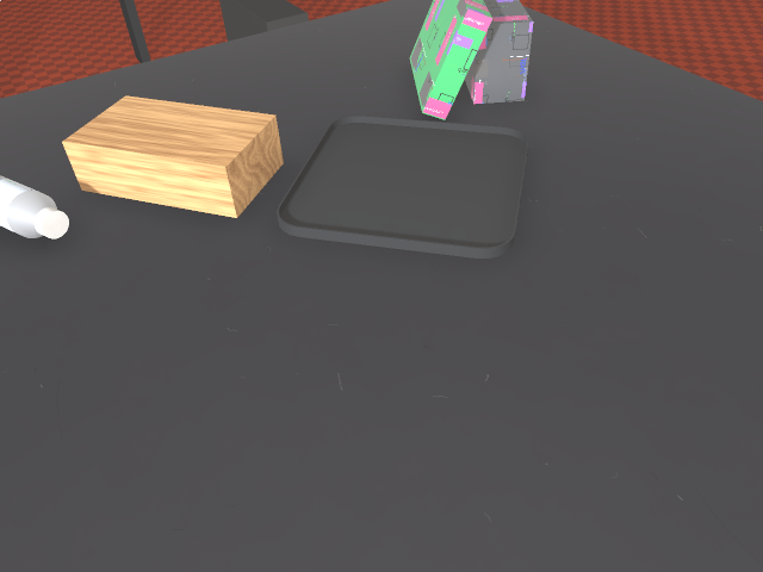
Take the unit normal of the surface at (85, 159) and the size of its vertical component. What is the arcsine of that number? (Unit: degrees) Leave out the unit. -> 0
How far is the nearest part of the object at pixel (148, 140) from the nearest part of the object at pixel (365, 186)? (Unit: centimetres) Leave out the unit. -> 3.4
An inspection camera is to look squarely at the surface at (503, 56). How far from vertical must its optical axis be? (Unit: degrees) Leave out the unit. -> 90
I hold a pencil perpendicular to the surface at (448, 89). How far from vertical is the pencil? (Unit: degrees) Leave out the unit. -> 90
